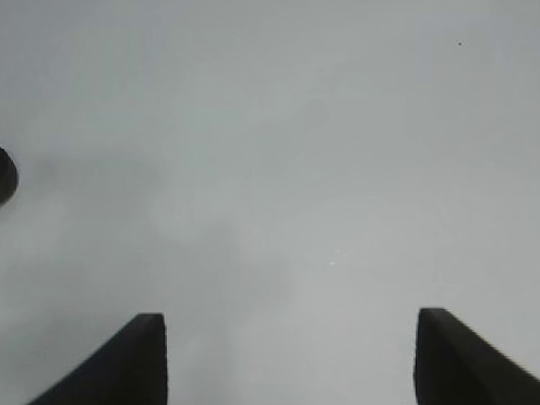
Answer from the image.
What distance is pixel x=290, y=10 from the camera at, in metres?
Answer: 0.52 m
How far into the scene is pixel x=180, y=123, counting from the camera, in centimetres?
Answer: 45 cm
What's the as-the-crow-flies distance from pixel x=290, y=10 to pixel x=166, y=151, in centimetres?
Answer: 20 cm
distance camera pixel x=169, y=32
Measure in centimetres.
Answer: 51 cm
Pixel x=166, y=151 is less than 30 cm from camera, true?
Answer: No
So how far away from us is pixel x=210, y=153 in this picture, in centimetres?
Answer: 43 cm
